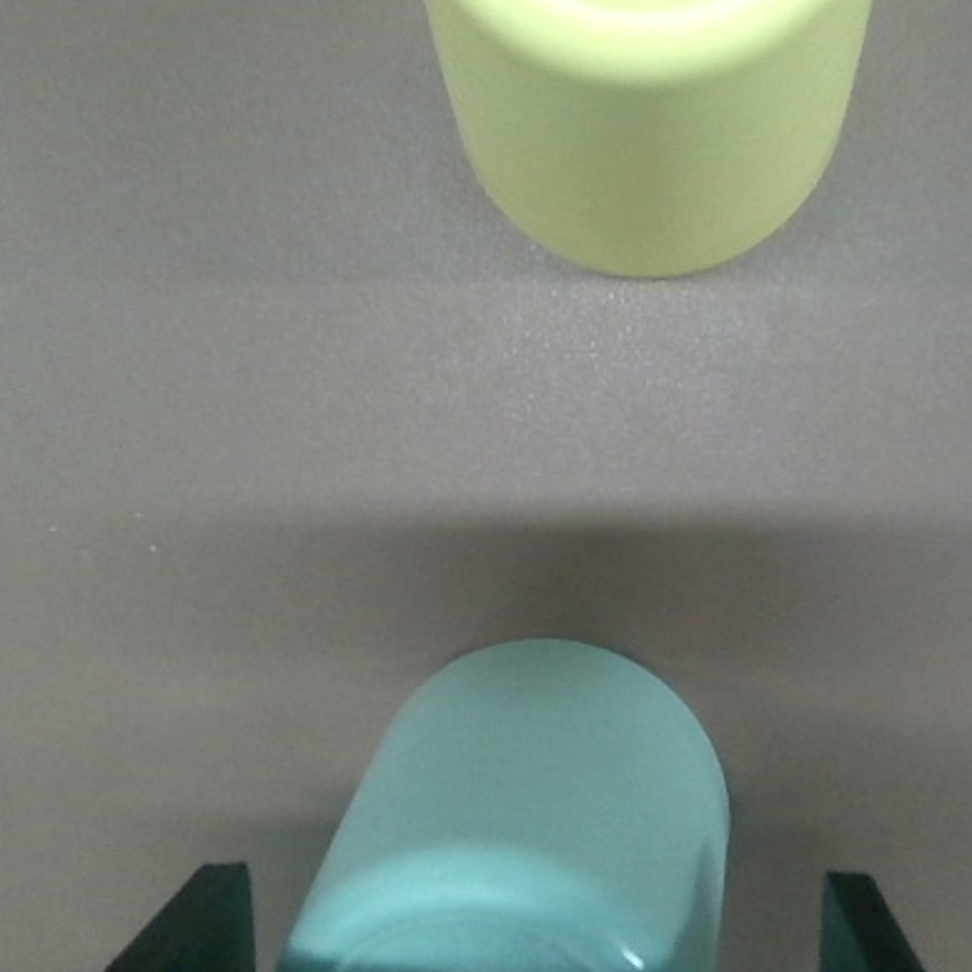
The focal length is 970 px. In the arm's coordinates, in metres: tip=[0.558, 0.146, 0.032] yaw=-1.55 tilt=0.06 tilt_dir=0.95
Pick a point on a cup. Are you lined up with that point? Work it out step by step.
Cup: pixel (517, 918)
Where the gripper would land: (546, 895)
Error right in the picture: about 0.001 m
Error up in the picture: about 0.018 m (as if seen from straight overhead; perspective puts the point's pixel below the landing spot)
Picture right, in the arm's axes = (cos(yaw), sin(yaw)) = (cos(-1.55), sin(-1.55)) = (0.021, -1.000)
Picture up, in the arm's axes = (-sin(yaw), cos(yaw)) = (1.000, 0.021)
Move = error right * picture right + error up * picture up = 0.001 * (0.021, -1.000) + 0.018 * (1.000, 0.021) = (0.018, -0.001) m
Goal = tip + move = (0.558, 0.146) + (0.018, -0.001) = (0.576, 0.145) m
Length of the move = sqrt(0.018^2 + (-0.001)^2) = 0.018 m
Lined up (within 0.02 m)? 0.018 < 0.02, so yes
